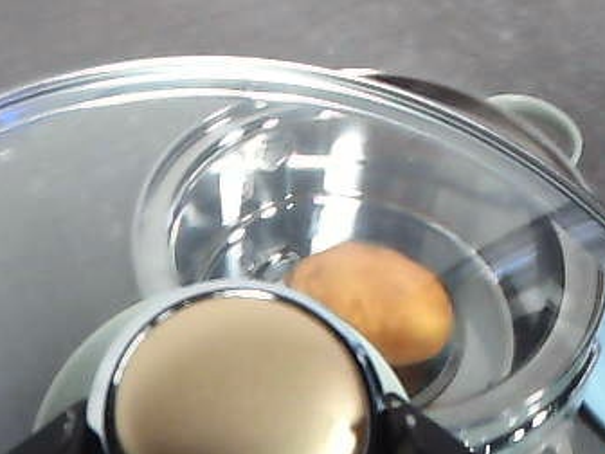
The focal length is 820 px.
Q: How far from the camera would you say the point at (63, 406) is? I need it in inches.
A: 5.5 inches.
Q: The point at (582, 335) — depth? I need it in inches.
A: 15.2 inches.
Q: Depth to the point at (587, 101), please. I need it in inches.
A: 27.3 inches.
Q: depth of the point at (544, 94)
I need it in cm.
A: 70.0 centimeters.
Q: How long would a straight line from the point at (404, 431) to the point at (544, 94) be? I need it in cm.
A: 62.9 centimeters.
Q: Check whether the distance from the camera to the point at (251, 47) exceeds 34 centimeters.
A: Yes.
